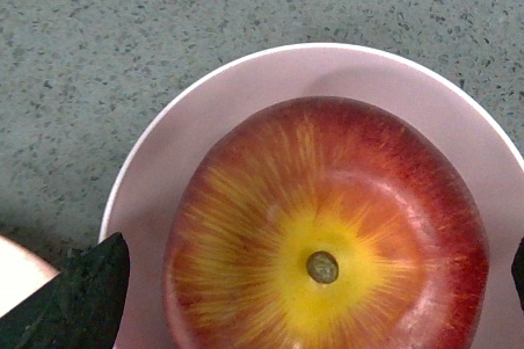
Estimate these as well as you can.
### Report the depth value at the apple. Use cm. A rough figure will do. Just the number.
9

